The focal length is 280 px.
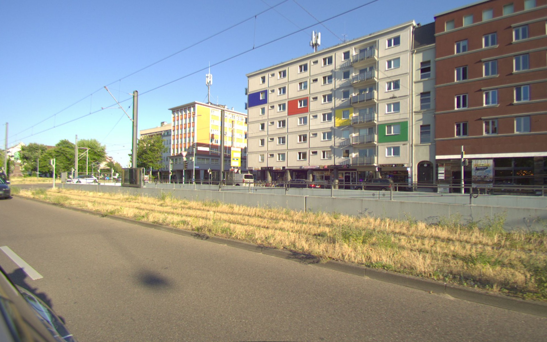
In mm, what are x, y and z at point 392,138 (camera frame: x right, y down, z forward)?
(15968, -3998, 36794)

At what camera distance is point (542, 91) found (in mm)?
27789

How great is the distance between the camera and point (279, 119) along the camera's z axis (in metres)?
49.2

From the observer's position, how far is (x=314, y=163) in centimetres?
4426

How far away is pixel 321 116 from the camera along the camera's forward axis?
43.7 meters

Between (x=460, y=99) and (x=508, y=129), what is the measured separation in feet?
18.2

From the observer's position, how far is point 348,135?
4084 centimetres

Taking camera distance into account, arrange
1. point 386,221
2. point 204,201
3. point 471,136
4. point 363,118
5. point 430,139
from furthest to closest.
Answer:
point 363,118
point 430,139
point 471,136
point 204,201
point 386,221

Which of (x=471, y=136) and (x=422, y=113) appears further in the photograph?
(x=422, y=113)

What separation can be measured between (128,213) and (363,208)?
26.0 ft

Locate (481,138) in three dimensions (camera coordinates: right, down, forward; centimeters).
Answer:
(2296, -333, 3069)

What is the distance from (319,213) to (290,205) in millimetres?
1573

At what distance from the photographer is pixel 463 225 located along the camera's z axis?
22.8 ft

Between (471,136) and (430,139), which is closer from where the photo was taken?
(471,136)

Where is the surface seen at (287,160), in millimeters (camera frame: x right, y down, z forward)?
(3043, -1590, 47642)

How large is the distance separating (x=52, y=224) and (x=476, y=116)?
37648mm

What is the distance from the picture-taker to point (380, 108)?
37.9 metres

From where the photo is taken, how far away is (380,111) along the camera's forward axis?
37849 mm

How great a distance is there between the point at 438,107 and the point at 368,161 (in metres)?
10.0

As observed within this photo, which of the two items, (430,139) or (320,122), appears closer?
(430,139)

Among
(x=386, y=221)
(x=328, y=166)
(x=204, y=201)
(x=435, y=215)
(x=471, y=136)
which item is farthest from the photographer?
(x=328, y=166)

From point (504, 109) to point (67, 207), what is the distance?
126 feet

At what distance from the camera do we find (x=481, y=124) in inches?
1212
